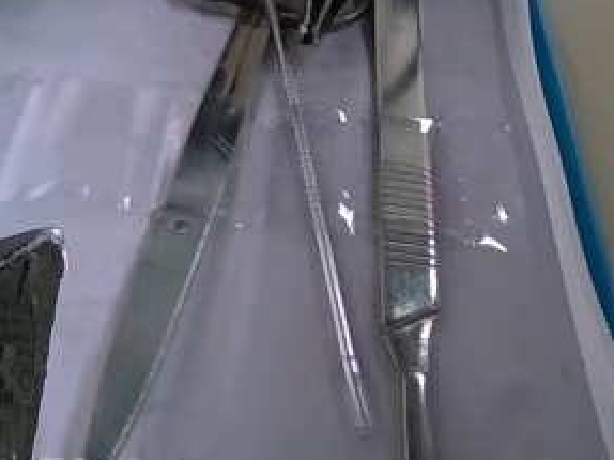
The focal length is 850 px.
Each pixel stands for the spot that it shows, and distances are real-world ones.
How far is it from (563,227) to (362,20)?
2.53 inches

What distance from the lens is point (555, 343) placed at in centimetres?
13.2

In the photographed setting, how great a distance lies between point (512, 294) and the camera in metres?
0.14

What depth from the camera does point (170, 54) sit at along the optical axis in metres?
0.17

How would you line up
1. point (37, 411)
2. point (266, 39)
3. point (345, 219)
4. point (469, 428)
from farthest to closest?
point (266, 39) → point (345, 219) → point (469, 428) → point (37, 411)

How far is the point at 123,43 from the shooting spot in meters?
0.17

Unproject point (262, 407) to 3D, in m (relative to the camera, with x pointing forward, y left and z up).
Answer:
(0.125, 0.007, -0.026)

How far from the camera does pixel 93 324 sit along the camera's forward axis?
5.21 inches

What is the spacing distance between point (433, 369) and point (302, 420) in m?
0.02

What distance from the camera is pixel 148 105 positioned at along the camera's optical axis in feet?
0.54

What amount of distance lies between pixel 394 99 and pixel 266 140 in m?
0.03

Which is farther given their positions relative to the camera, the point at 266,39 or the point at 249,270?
the point at 266,39

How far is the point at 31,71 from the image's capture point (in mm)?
169

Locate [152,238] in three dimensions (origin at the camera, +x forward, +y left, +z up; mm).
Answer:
(143, 26, -1)

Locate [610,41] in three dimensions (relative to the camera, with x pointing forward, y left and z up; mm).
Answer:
(187, -68, 42)

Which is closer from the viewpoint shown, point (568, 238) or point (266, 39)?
point (568, 238)

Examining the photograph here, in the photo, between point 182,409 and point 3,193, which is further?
point 3,193

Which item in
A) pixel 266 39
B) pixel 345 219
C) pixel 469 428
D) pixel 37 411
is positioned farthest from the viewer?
pixel 266 39

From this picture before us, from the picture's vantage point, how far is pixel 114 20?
181 mm

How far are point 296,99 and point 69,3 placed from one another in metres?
0.06

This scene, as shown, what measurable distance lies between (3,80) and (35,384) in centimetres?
9.7

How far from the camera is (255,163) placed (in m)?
0.15

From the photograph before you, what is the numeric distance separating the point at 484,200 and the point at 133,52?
7.9 cm
